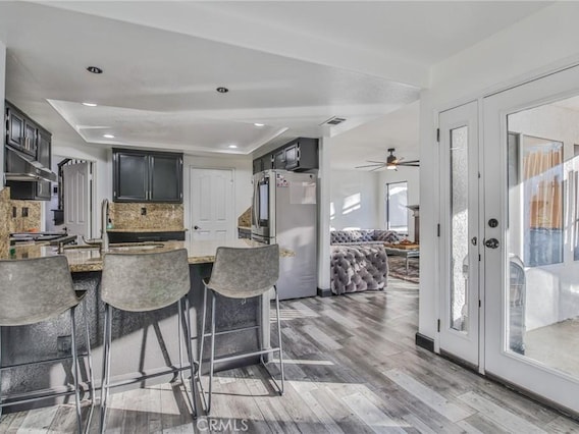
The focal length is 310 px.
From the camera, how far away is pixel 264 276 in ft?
6.66

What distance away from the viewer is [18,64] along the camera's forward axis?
2.15 meters

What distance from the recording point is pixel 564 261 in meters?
1.98

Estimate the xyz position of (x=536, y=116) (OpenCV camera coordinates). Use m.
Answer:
(1.62, -0.66, 2.07)

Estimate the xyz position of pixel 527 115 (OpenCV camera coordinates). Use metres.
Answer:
(1.59, -0.68, 2.11)

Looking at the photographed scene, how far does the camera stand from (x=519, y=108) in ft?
6.92

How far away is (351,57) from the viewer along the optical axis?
2350mm

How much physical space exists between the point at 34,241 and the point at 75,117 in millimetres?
1636

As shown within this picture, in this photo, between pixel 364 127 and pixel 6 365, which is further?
pixel 364 127

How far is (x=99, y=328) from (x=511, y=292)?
2805 millimetres

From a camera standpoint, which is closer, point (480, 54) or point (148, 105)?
point (480, 54)

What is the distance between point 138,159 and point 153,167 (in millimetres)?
266

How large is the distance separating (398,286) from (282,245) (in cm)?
206

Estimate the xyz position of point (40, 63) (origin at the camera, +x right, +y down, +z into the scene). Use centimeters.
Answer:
(-173, -106, 215)

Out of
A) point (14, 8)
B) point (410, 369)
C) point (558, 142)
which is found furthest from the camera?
point (410, 369)

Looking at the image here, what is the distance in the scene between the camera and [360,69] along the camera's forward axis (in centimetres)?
238

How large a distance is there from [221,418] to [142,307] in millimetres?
807

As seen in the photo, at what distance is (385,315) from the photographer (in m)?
3.62

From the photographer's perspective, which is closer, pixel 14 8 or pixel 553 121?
pixel 14 8

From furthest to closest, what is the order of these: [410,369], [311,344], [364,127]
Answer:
1. [364,127]
2. [311,344]
3. [410,369]

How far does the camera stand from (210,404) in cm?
190

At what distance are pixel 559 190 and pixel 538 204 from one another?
0.14 metres

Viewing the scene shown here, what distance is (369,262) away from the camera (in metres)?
4.68
